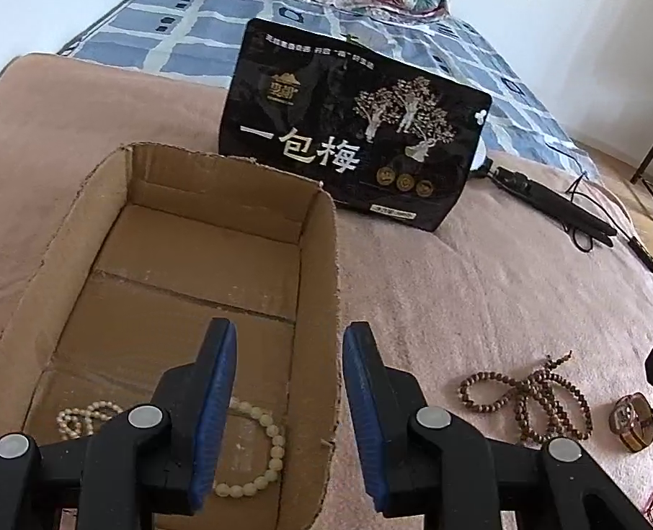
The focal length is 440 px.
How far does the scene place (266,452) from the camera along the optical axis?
0.809 feet

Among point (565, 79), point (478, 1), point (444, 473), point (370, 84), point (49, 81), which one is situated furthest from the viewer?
point (565, 79)

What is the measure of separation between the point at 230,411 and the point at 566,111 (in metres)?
2.057

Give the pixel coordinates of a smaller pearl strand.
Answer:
[83,418]

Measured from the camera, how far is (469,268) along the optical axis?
431 mm

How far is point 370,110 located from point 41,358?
327mm

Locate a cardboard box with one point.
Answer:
[170,314]

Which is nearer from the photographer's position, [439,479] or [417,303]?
[439,479]

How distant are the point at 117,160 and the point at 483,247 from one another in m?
0.371

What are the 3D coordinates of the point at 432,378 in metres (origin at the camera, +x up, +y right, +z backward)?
(-0.088, 0.082, -0.328)

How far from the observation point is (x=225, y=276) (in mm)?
327

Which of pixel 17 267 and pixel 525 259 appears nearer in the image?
pixel 17 267

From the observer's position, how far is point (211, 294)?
31.2cm

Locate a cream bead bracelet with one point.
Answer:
(264, 451)

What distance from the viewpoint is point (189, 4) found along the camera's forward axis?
2.494 ft

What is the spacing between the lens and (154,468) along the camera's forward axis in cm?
6.9

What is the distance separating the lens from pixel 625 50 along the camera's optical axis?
149.6 cm

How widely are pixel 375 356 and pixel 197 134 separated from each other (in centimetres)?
39.8

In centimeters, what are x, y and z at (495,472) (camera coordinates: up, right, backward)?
(-3.8, 3.1, -7.1)

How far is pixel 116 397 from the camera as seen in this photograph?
0.781 feet
